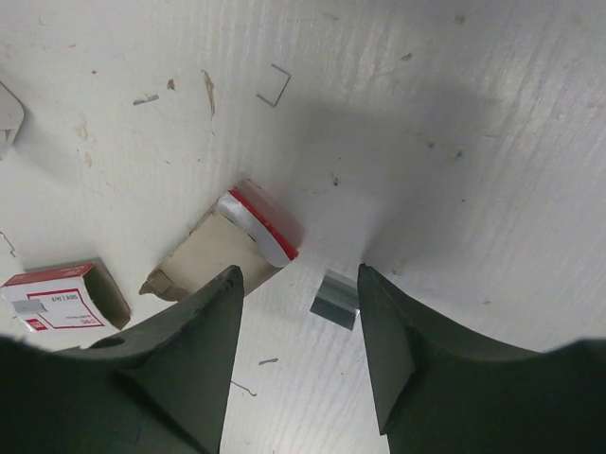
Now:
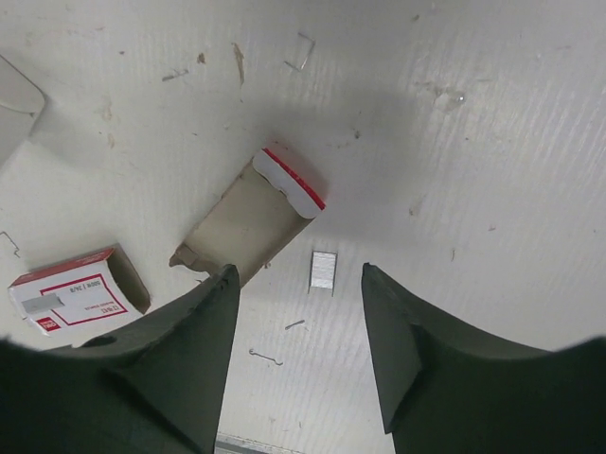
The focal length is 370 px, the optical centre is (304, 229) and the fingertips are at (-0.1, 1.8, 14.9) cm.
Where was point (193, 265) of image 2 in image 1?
[165, 293]
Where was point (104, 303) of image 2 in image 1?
[82, 315]
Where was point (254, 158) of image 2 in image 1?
[220, 199]
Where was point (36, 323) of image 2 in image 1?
[25, 322]
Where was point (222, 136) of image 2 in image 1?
[194, 167]
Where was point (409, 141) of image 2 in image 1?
[394, 196]
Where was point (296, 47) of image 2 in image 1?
[270, 80]
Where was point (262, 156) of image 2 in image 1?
[228, 198]
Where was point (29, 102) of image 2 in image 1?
[8, 115]
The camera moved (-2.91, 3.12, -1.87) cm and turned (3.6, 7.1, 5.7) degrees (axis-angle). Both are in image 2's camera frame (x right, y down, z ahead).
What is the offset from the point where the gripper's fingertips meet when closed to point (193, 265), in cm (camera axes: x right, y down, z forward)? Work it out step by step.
Same point in image 1: (165, 293)
Lens distortion: small
Corrected for the turn = (165, 293) rotated by (-3.6, -7.1, -5.7) degrees = (116, 339)
Parallax in x = 116 - 193 = -77 px
Pixels from centre = 116 - 304 = -188 px
Depth = (focal length * move right - pixels from centre * move ahead) / parallax = (370 * (-2.91) - (-188) * (-1.87)) / (-77) = (-1076.7 - 351.56) / (-77) = -1428.26 / (-77) = 18.5 cm
Right of the camera = (x - centre x) * depth / focal length = (193 - 304) * 18.5 / 370 = -5.5 cm
Down from the camera = (y - centre y) * depth / focal length = (265 - 229) * 18.5 / 370 = 1.8 cm
From the fingertips = (right, down, depth) - fingertips = (-5.5, 1.8, 18.5) - (-0.1, 1.8, 14.9) = (-5.4, 0.0, 3.6) cm
Would closing now pinch that exact spot? no
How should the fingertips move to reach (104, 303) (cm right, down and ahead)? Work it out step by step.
Same point in image 1: (82, 315)
Lens distortion: small
Corrected for the turn = (82, 315) rotated by (-3.6, -7.1, -5.7) degrees = (21, 375)
Parallax in x = 21 - 104 = -83 px
Pixels from centre = 21 - 304 = -283 px
Depth = (focal length * move right - pixels from centre * move ahead) / parallax = (370 * (-2.91) - (-283) * (-1.87)) / (-83) = (-1076.7 - 529.21) / (-83) = -1605.91 / (-83) = 19.3 cm
Right of the camera = (x - centre x) * depth / focal length = (104 - 304) * 19.3 / 370 = -10.4 cm
Down from the camera = (y - centre y) * depth / focal length = (303 - 229) * 19.3 / 370 = 3.9 cm
From the fingertips = (right, down, depth) - fingertips = (-10.4, 3.9, 19.3) - (-0.1, 1.8, 14.9) = (-10.3, 2.1, 4.4) cm
Would closing now pinch that exact spot? no
